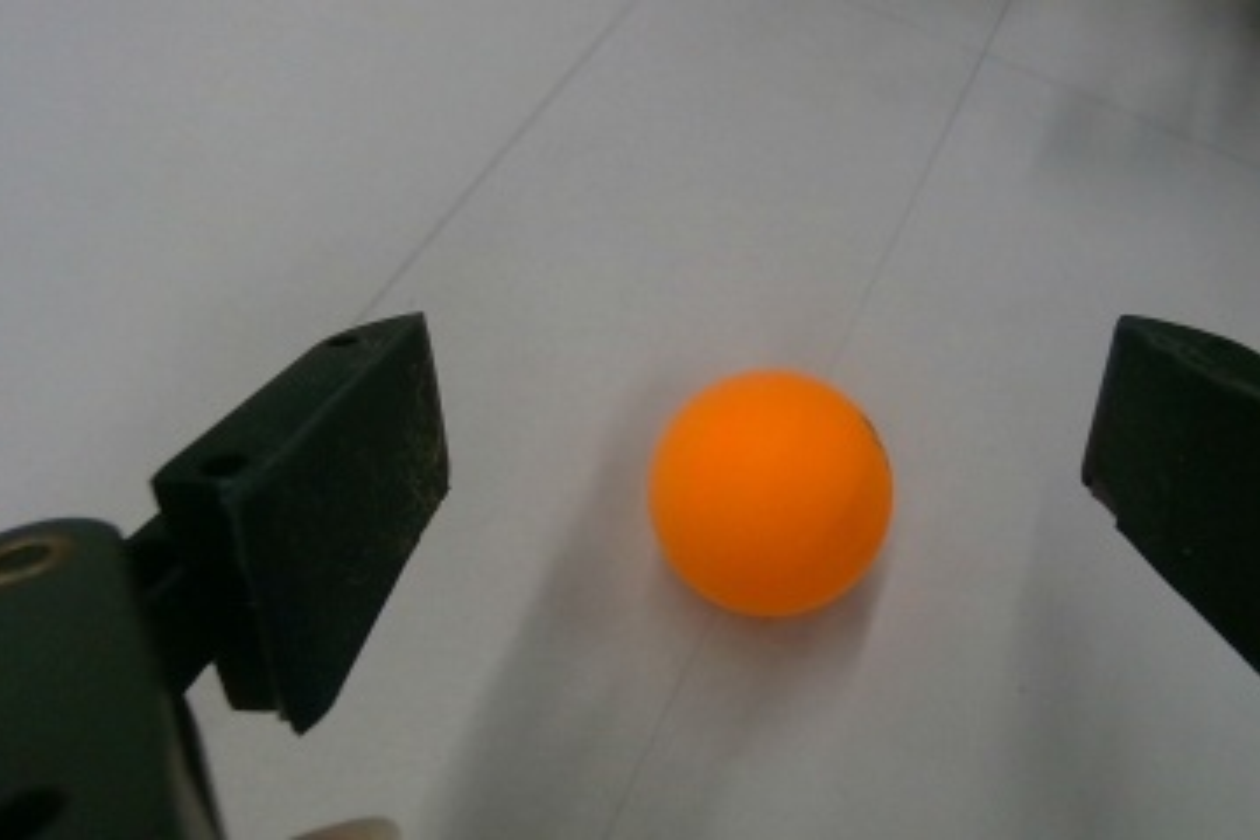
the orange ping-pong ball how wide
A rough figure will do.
That'd be about 4 cm.
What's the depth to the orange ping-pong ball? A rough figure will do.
Somewhere near 11 cm.
